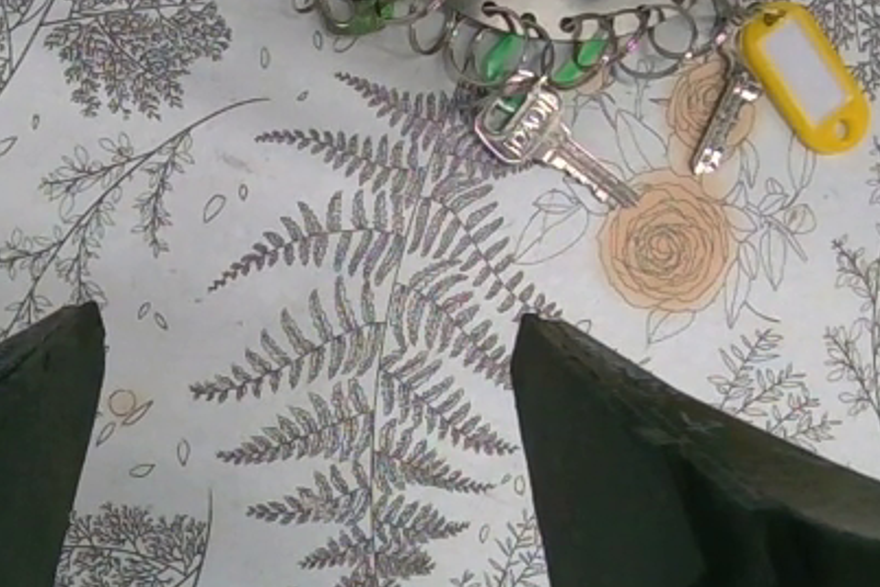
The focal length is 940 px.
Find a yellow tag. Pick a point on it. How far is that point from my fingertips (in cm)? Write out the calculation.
Where the fingertips would meet: pixel (301, 341), depth ≈ 14.9 cm
Yellow tag: pixel (791, 58), depth ≈ 26.9 cm
Ahead = object depth - fingertip depth = 26.9 - 14.9 = 12.0 cm
Right of the fingertips ≈ 13.9 cm
Down from the fingertips ≈ -6.6 cm
Total distance = √(ahead² + right² + down²) = √(12.0² + 13.9² + (-6.6)²) = 19.5 cm
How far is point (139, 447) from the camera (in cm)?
25.9
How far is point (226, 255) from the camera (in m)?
0.260
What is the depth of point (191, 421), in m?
0.260
